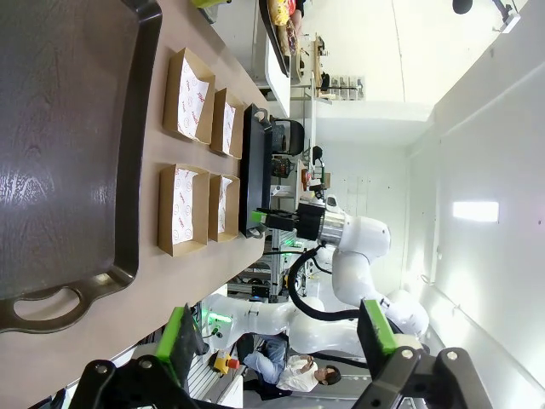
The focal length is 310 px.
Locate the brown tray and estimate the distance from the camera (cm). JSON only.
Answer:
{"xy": [60, 128], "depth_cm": 25.2}

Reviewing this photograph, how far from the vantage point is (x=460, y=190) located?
3.035 metres

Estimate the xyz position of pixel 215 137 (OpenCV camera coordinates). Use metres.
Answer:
(-0.120, -0.152, 0.642)

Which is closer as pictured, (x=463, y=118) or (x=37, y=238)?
(x=37, y=238)

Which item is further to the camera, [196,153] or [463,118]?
[463,118]

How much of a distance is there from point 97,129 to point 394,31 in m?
4.992

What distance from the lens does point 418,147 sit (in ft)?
14.226

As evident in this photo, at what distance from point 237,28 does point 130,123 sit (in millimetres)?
1272

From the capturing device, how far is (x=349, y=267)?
2.315ft

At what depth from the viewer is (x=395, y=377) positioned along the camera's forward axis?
0.075m

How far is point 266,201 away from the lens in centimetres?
110.5

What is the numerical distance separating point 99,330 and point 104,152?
216 mm

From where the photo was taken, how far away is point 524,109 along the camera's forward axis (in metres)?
1.840

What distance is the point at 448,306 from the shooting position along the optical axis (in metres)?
2.903

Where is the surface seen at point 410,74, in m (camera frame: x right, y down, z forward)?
(2.098, -2.021, 4.029)

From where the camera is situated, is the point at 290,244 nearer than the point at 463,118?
Yes

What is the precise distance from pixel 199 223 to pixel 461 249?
10.447 ft

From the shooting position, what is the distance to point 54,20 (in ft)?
0.690
